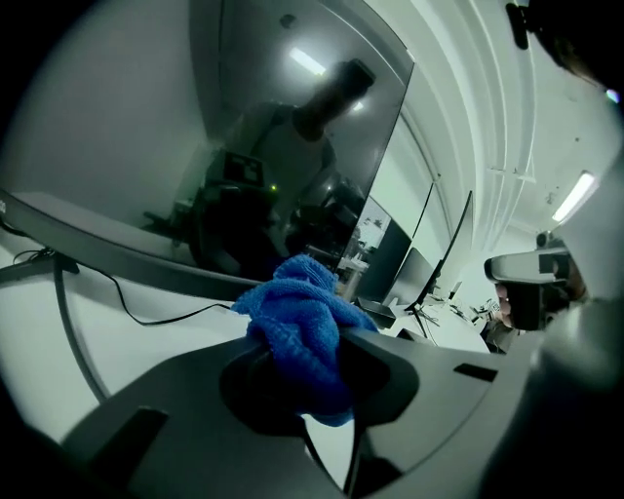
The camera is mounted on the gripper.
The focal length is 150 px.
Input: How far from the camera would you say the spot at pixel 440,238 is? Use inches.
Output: 62.0 in.
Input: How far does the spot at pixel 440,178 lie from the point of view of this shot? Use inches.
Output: 37.9 in.
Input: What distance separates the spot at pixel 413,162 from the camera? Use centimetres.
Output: 77.9 cm.
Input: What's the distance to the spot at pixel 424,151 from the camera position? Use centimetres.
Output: 77.5 cm.
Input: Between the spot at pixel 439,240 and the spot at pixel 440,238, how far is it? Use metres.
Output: 0.035 m.
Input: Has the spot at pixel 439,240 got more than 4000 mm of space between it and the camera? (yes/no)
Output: No.
